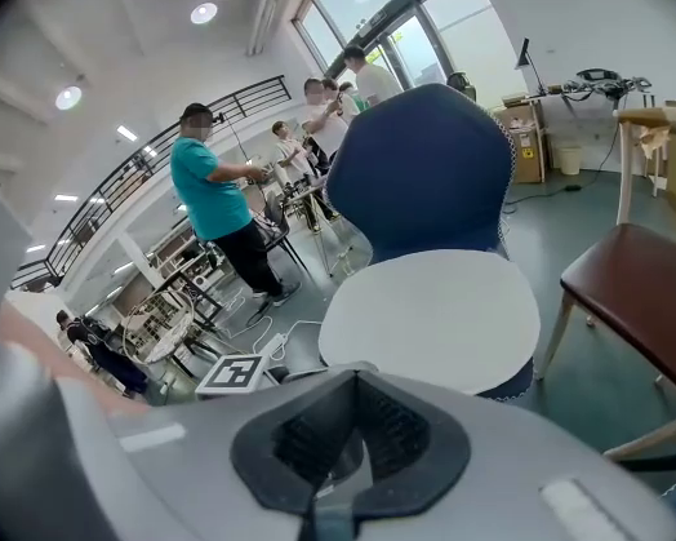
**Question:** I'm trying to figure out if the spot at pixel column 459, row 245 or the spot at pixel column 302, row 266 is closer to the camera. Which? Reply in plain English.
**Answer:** The spot at pixel column 459, row 245 is nearer.

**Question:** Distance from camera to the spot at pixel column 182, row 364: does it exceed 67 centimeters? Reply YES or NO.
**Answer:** YES

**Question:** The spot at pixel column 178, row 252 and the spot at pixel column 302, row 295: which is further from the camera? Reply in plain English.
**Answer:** The spot at pixel column 178, row 252 is farther.

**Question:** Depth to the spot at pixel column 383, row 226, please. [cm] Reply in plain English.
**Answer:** 50 centimeters.

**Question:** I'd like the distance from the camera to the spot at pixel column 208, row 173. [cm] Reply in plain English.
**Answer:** The depth is 91 centimeters.

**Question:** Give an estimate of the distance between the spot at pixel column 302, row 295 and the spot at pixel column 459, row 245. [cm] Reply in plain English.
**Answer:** Looks like 128 centimeters.

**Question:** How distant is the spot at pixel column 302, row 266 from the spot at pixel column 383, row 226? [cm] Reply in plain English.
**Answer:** It comes to 157 centimeters.

